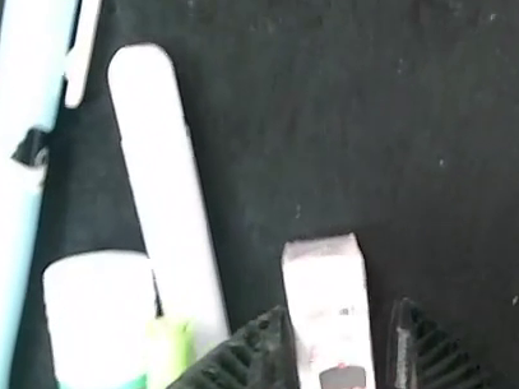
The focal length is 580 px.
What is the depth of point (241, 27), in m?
0.116
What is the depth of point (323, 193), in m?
0.126
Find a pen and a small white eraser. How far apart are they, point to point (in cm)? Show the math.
Pen: pixel (12, 208), depth ≈ 12.1 cm
Small white eraser: pixel (330, 388), depth ≈ 12.3 cm
Gap in the image plane ≈ 7.7 cm
Depth gap = 12.3 - 12.1 = 0.2 cm
Straight-line distance = √(gap in the image plane² + depth gap²) = √(7.7² + 0.2²) = 7.7 cm
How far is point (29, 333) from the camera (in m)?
0.133
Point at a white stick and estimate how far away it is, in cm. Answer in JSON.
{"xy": [172, 195], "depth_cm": 12.0}
